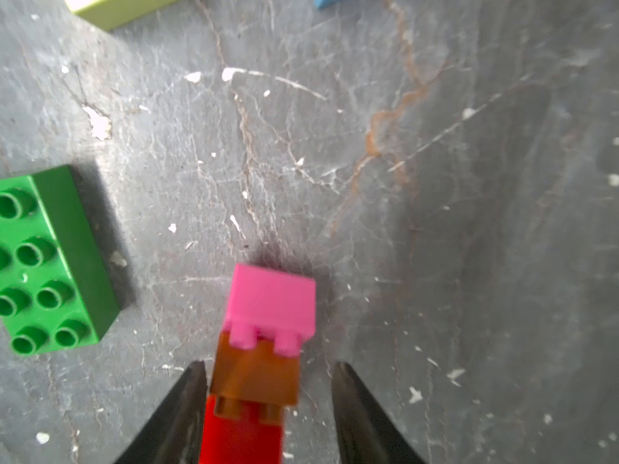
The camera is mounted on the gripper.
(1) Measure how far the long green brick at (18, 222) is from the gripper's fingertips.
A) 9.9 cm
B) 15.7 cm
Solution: A)
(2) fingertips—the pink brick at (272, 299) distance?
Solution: 2.3 cm
